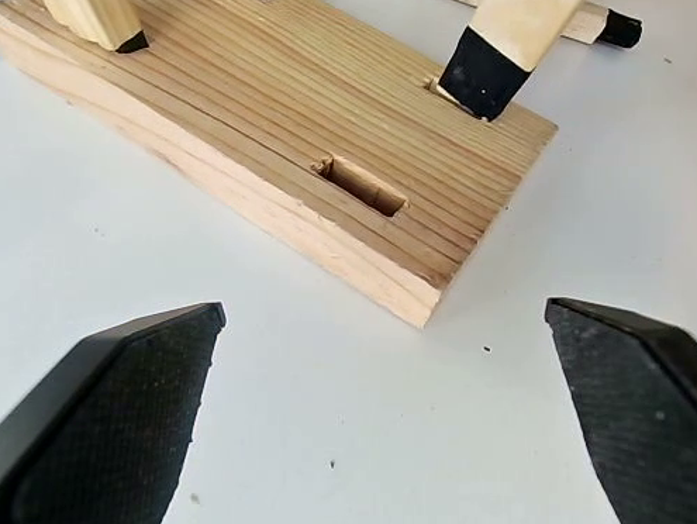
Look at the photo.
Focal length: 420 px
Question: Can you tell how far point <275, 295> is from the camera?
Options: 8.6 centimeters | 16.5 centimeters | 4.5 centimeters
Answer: 16.5 centimeters

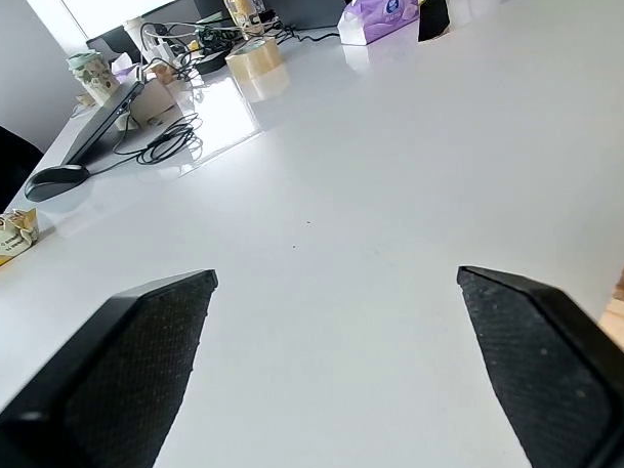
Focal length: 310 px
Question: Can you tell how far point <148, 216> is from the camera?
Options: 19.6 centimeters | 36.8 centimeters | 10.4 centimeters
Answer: 36.8 centimeters

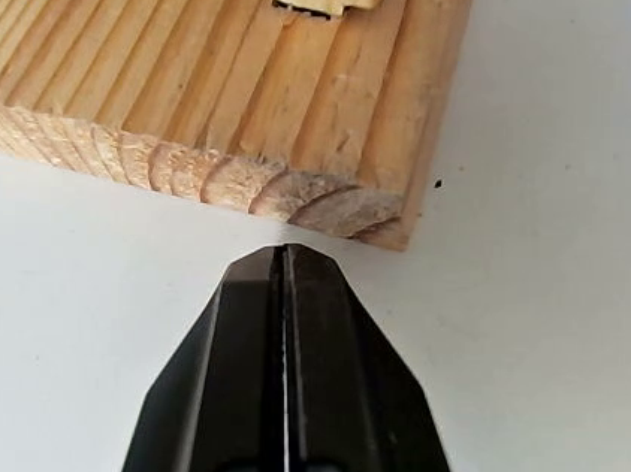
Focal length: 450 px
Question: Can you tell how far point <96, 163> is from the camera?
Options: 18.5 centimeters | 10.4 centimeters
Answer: 10.4 centimeters

